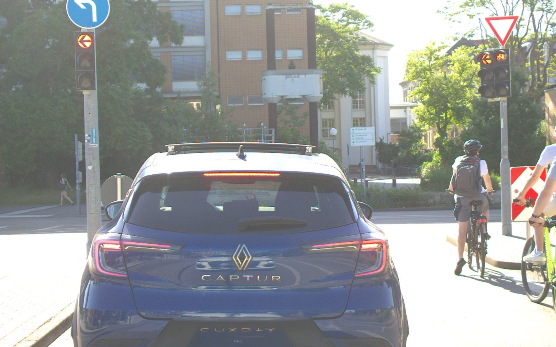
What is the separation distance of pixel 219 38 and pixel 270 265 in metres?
75.4

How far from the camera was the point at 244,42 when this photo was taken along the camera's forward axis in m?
79.5

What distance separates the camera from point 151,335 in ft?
15.9

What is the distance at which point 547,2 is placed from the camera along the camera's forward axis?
70.1 meters

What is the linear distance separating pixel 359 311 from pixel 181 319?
0.88 m

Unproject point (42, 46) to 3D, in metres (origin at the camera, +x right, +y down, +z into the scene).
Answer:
(-11.89, -6.25, 50.50)

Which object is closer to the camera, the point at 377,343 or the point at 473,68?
the point at 377,343

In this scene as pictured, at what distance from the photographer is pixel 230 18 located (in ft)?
261

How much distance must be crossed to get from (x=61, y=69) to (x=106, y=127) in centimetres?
392

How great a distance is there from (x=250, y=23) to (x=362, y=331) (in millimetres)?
75622

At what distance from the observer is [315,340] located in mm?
4858

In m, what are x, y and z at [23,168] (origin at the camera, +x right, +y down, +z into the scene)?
(-16.23, -0.08, 63.66)

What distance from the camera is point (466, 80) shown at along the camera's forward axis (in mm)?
75674

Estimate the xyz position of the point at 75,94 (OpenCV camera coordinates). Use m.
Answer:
(-10.68, -3.97, 52.77)

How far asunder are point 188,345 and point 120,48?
166 ft

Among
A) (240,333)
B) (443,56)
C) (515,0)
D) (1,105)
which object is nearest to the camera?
(240,333)

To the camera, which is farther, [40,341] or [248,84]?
[248,84]

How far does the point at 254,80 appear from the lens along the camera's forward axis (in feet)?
261

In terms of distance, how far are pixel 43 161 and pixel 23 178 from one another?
1268 centimetres

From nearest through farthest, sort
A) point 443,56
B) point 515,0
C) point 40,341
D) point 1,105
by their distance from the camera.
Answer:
1. point 40,341
2. point 1,105
3. point 515,0
4. point 443,56

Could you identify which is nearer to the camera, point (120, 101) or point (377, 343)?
point (377, 343)

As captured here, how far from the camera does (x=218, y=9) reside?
3125 inches

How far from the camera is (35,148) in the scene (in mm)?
51531
